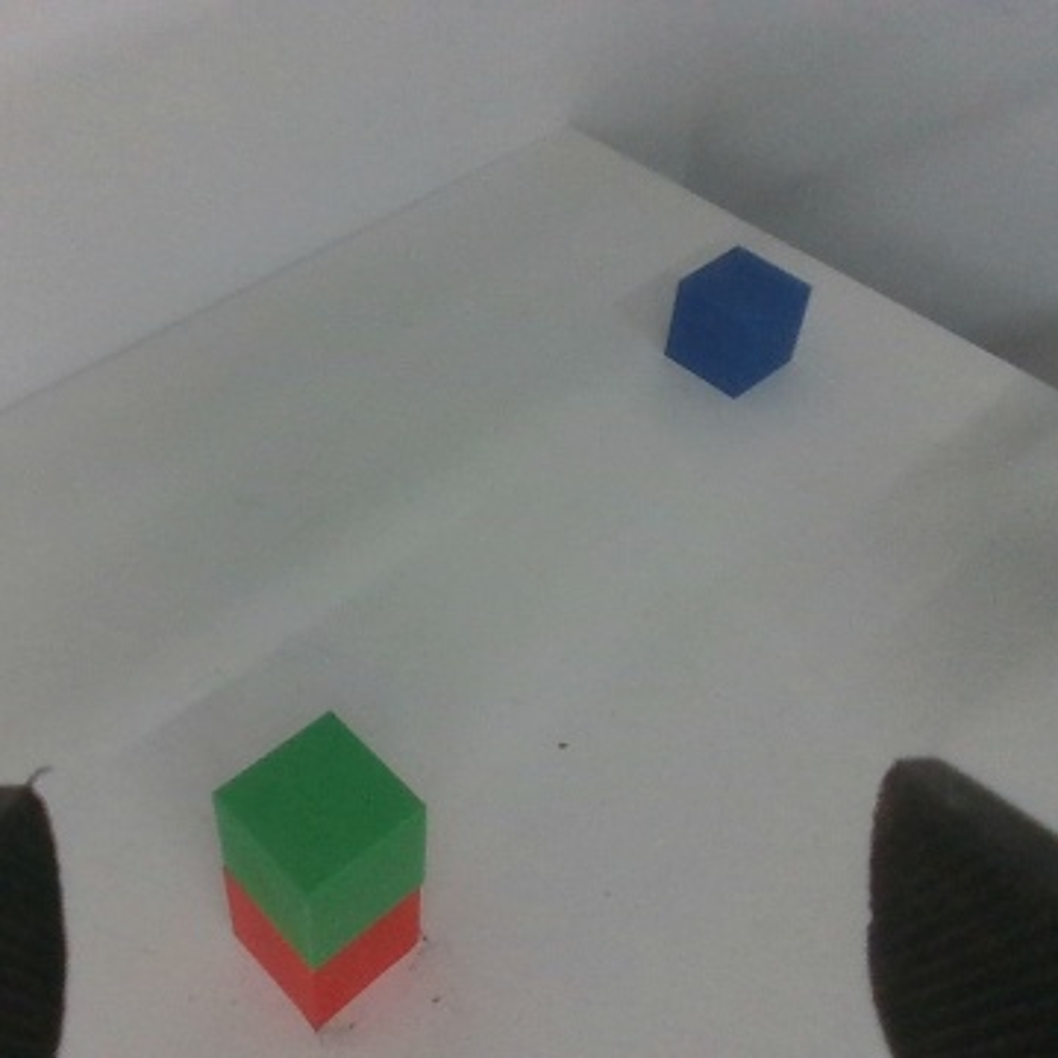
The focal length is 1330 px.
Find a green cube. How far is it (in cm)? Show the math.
Pixel: (315, 812)
Endpoints: (261, 758), (385, 911)
Span in the image = √((385 - 261)² + (911 - 758)²) = 197 px
True span ≈ 7.0 cm
Distance from the camera = focal length × true span / span in the image = 1330 × 7.0 / 197 = 47.3 cm
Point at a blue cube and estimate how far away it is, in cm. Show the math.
Pixel: (739, 307)
Endpoints: (703, 378), (767, 262)
Span in the image = √((767 - 703)² + (378 - 262)²) = 132 px
True span ≈ 6.8 cm
Distance from the camera = focal length × true span / span in the image = 1330 × 6.8 / 132 = 68.5 cm
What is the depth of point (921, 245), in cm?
90.7
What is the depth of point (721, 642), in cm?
60.7
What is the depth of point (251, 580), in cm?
64.1
